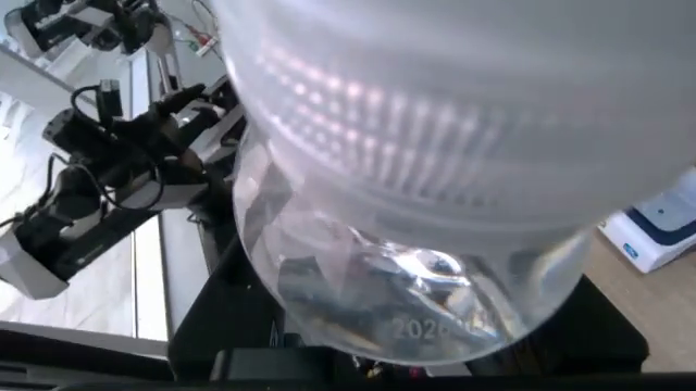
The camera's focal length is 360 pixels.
1. Could you estimate how far the surface at (648, 221) is from the camera (millimeters)? Reply in plain English.
374 mm from the camera.
2. What's farther from the viewpoint: the surface at (605, 249) or the surface at (662, 221)? Reply in plain English.
The surface at (605, 249).
3. Work out how far the surface at (628, 219) is from the camera's viewpoint. Use millimeters. Reply in plain English.
382 mm or so.
